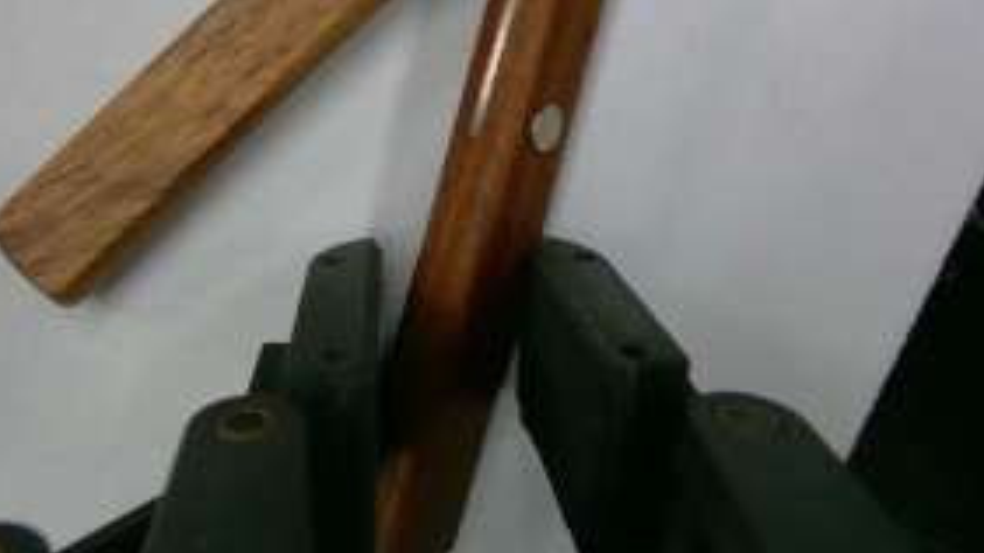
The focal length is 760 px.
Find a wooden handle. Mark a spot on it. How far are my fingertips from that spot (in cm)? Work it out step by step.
Where the fingertips would meet: at (452, 299), depth ≈ 11.4 cm
Wooden handle: at (453, 344), depth ≈ 8.8 cm
Forward = object depth − fingertip depth = 8.8 − 11.4 = -2.6 cm
Right of the fingertips ≈ -0.2 cm
Down from the fingertips ≈ 0.3 cm
Straight-line distance = √(forward² + right² + down²) = √((-2.6)² + (-0.2)² + 0.3²) = 2.6 cm
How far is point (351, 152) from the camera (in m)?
0.11
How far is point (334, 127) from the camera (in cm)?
10.7
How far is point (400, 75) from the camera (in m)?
0.11
